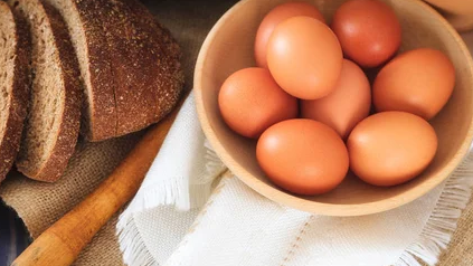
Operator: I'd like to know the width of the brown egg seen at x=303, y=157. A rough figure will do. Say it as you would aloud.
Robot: Five centimetres.
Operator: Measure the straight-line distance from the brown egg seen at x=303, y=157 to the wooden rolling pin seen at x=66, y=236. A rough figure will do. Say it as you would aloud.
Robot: Sixteen centimetres.
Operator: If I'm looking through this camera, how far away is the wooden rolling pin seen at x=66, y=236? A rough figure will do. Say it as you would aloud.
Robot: Sixty centimetres.
